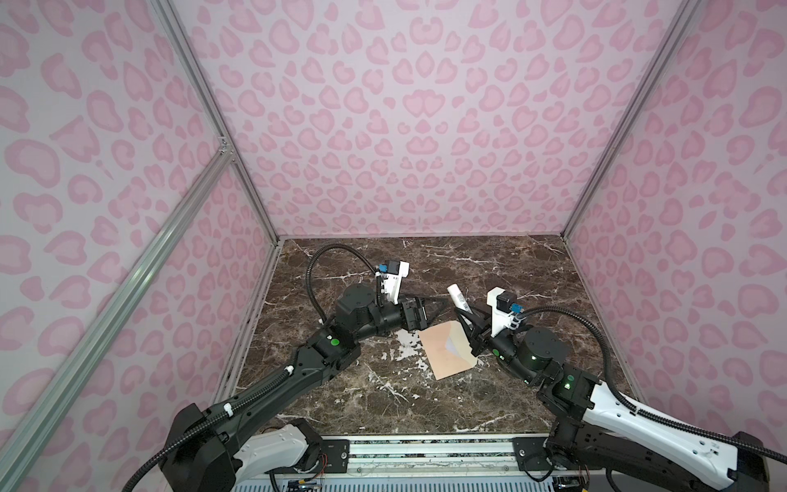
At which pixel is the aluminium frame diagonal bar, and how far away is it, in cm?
(212, 171), 85.4 cm
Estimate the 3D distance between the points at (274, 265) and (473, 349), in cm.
85.6
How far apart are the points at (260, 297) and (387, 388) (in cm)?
56.4
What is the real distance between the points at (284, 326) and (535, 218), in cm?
100.9
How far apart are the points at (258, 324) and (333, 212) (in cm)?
48.1
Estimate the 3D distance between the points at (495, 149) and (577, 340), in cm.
65.6
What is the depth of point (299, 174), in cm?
105.8
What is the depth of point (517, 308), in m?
0.554
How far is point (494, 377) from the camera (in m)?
0.874
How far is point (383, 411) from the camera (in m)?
0.818
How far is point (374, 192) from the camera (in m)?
1.114
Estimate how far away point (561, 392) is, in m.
0.529
